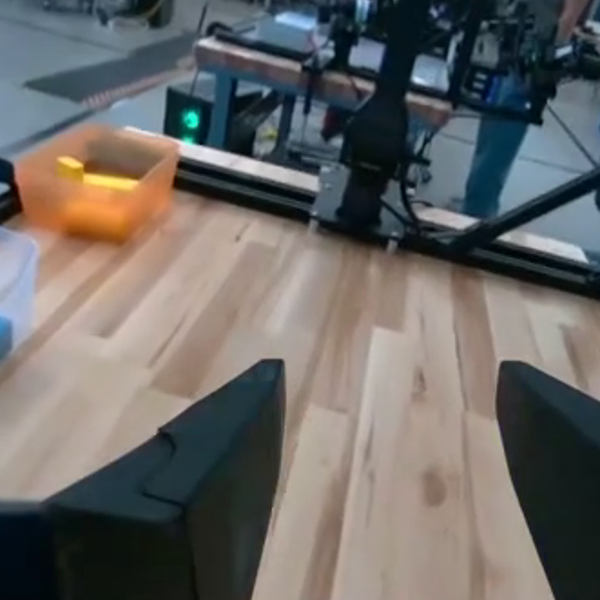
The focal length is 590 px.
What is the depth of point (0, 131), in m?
3.114
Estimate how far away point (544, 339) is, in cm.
67.6
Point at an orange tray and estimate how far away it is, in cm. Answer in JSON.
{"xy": [100, 207], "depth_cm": 62.2}
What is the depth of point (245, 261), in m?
0.672
